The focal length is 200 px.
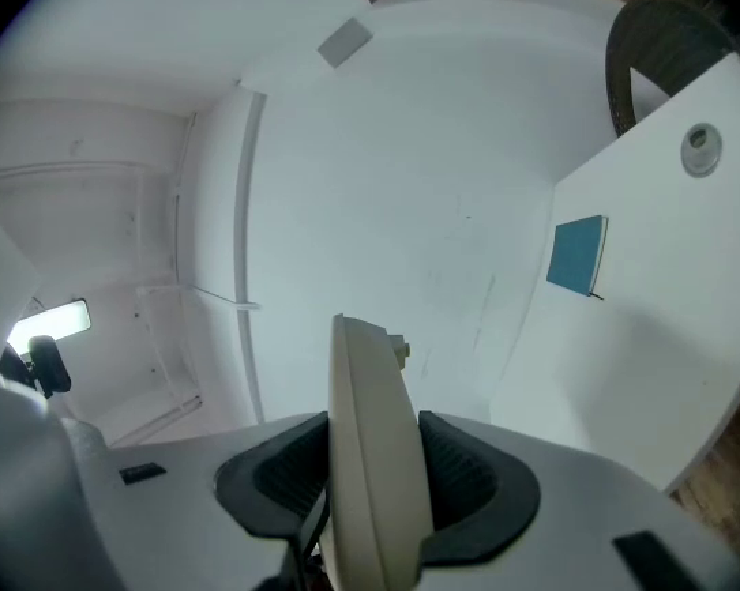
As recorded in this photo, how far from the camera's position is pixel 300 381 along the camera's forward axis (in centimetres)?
112.9

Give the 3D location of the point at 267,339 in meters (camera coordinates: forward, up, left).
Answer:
(1.188, -0.268, 0.638)

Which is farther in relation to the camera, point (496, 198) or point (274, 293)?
point (274, 293)

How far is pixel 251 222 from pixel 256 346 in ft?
2.59

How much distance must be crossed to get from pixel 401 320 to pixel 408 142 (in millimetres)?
658

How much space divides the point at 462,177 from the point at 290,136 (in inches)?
32.77

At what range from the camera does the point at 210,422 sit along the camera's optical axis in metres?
2.24

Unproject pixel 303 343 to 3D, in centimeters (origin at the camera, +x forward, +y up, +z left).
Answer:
(104.7, -25.4, 35.7)

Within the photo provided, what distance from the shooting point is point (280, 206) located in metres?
0.95

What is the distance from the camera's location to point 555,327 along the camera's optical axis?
383 millimetres

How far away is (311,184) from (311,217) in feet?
0.48

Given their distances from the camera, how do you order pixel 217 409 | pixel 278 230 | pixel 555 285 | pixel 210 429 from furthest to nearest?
1. pixel 210 429
2. pixel 217 409
3. pixel 278 230
4. pixel 555 285

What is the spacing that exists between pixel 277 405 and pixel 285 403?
124mm

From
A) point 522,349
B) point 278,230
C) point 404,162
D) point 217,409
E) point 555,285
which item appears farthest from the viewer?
point 217,409

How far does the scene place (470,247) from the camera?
2.050ft

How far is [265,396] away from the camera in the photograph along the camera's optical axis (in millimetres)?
1379

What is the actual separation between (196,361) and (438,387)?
2459mm

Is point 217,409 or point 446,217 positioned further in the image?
point 217,409

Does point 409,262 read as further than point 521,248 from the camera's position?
Yes

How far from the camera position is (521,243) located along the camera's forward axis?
21.68 inches

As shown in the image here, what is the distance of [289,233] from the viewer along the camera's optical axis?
949 mm

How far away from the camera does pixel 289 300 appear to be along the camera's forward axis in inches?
40.54

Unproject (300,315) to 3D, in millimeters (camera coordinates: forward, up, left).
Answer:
(1014, -98, 353)
